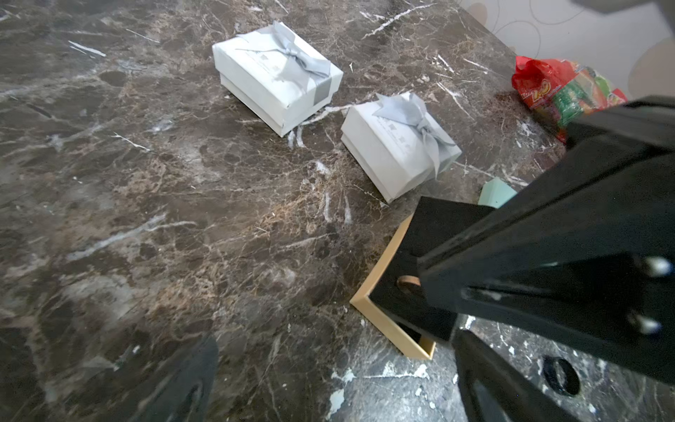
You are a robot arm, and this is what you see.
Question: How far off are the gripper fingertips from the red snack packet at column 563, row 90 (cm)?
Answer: I estimate 44.1 cm.

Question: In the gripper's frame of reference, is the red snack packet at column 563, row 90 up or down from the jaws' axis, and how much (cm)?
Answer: The gripper should go 7.8 cm up.

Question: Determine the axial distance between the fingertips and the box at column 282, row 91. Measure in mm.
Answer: 128 mm in the pointing direction.

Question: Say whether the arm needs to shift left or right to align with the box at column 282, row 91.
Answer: Left!

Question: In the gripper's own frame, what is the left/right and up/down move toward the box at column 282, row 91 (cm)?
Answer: You'd move 3.8 cm left and 8.2 cm up.

